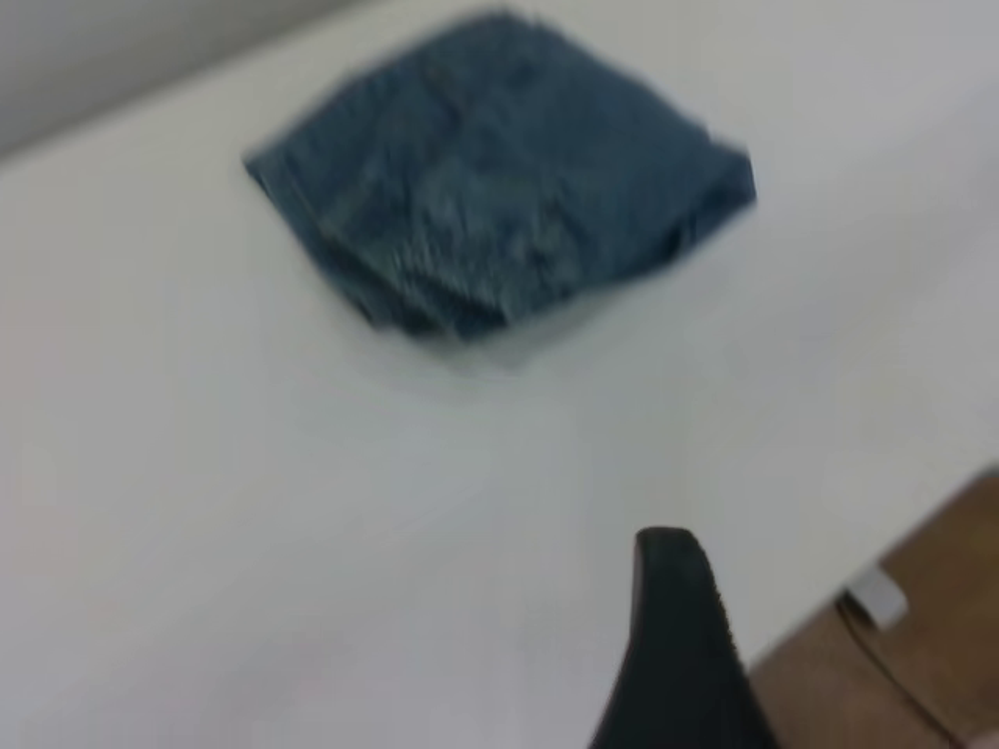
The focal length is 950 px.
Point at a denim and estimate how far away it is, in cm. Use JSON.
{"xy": [490, 178], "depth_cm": 62.8}
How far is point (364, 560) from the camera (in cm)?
52.1
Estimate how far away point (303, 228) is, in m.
0.635
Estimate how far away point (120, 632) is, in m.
0.500
